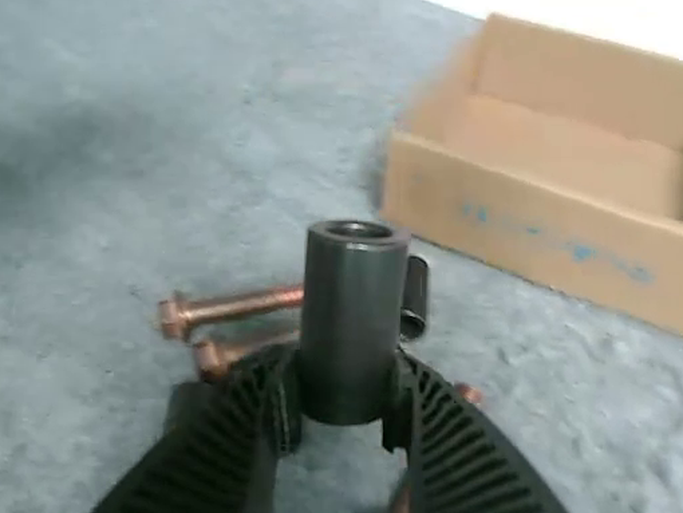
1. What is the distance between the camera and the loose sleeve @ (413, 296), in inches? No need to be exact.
9 inches or so.
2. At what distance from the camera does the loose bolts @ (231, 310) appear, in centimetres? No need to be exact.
It's 24 centimetres away.
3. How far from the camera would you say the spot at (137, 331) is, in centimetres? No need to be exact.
It's 24 centimetres away.
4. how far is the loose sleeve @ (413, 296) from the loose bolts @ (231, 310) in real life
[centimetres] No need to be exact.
Just about 7 centimetres.
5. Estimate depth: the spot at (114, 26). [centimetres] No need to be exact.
Somewhere near 42 centimetres.
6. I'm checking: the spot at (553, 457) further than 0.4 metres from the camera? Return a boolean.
false
